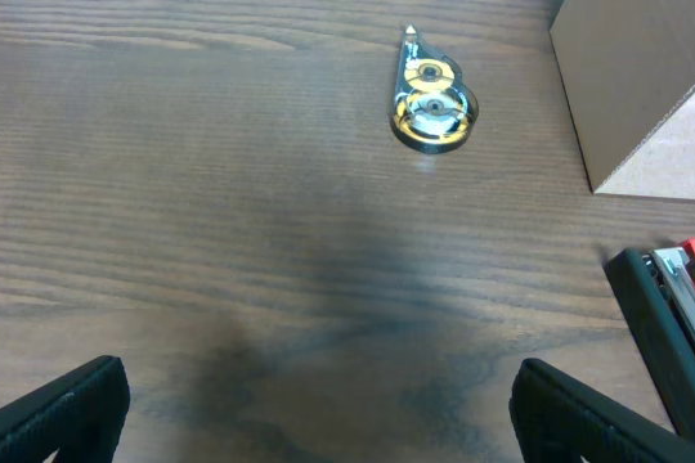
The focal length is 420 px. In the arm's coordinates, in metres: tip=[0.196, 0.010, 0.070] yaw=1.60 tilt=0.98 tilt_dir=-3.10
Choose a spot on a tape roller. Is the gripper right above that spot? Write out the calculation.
Tape roller: pixel (434, 113)
Where the gripper would land: (317, 419)
Error right in the image ~ 0.063 m
Error up in the image ~ 0.151 m
Image right, in the arm's axes = (cos(yaw), sin(yaw)) = (cos(1.60), sin(1.60)) = (-0.029, 1.000)
Image up, in the arm's axes = (-sin(yaw), cos(yaw)) = (-1.000, -0.029)
Move = error right * image right + error up * image up = 0.063 * (-0.029, 1.000) + 0.151 * (-1.000, -0.029) = (-0.153, 0.059) m
Goal = tip + move = (0.196, 0.010) + (-0.153, 0.059) = (0.043, 0.069) m
Distance to move = sqrt((-0.153)**2 + 0.059**2) = 0.164 m
Lined up (within 0.02 m)? 0.164 >= 0.02, so no
